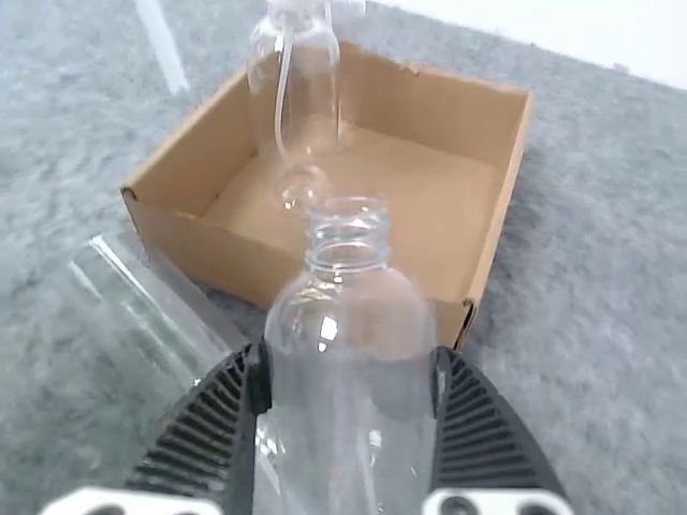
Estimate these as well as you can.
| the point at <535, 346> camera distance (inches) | 8.2 |
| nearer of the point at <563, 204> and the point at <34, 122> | point at <563, 204> |
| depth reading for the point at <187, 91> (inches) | 14.1 |
